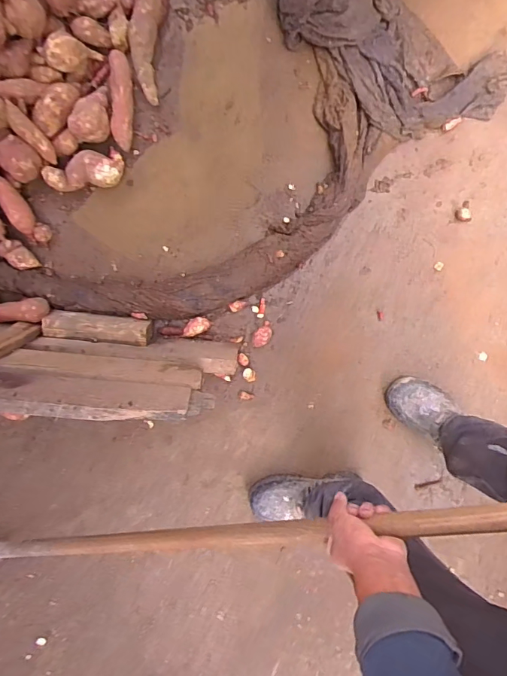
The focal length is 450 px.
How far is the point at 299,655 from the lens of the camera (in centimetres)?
114.4

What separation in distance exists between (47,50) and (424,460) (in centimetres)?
138.1

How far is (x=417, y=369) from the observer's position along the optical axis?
116.7 cm

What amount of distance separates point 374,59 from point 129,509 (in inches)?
51.69

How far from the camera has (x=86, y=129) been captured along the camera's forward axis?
3.649 ft

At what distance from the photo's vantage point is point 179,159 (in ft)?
3.847

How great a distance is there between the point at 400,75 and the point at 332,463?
1.018 metres

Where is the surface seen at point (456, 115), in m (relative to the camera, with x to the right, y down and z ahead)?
(0.531, -0.582, 1.170)

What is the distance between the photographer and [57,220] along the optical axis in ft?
3.942

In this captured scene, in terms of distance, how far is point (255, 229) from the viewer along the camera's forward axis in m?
1.182

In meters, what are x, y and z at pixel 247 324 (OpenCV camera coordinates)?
(-0.016, -0.034, 1.138)

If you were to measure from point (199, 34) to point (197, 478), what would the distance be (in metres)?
1.167

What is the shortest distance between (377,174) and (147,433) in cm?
89.5

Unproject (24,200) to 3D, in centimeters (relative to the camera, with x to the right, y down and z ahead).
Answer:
(-60.2, -36.1, 117.5)

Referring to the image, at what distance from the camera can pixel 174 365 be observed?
96.2 centimetres

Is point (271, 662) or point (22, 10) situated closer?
point (22, 10)

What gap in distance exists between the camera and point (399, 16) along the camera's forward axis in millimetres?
1163

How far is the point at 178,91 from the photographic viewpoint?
46.65 inches

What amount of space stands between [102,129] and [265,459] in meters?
0.933
